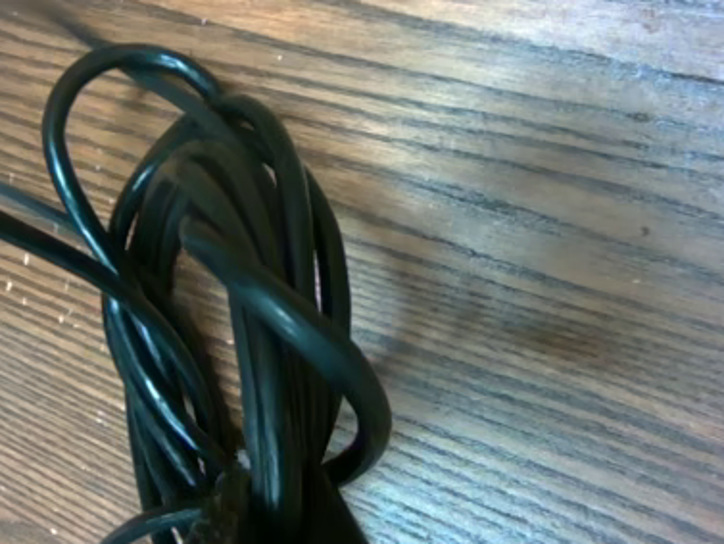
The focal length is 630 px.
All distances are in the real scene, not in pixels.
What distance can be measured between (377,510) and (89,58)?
127 millimetres

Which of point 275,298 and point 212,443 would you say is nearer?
point 275,298

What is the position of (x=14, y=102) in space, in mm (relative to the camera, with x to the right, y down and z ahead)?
(-94, -46, 159)

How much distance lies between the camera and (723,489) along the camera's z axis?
0.403 ft

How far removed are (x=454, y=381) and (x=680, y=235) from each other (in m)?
0.051

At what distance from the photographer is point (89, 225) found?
0.462 ft

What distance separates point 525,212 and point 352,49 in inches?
1.94

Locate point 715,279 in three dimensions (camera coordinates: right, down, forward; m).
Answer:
(0.063, 0.001, 0.119)

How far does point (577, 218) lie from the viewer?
124 mm

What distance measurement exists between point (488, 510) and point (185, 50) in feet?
0.405

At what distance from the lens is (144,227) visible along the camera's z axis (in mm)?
136

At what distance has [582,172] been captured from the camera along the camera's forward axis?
0.402 ft

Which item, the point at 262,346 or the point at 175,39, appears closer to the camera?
the point at 262,346

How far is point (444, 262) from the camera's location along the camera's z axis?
13.2cm

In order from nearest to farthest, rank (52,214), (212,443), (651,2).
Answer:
(651,2)
(212,443)
(52,214)

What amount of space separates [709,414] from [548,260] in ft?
0.131

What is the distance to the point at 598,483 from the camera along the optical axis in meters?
0.129

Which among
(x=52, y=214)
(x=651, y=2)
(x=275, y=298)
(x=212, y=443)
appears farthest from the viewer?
(x=52, y=214)

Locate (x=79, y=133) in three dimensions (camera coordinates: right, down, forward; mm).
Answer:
(-73, -36, 154)

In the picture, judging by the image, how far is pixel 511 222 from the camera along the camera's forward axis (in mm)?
127

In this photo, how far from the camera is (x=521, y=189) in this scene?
12.6 centimetres

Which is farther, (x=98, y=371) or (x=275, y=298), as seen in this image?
(x=98, y=371)

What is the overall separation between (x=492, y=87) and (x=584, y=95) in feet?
0.055
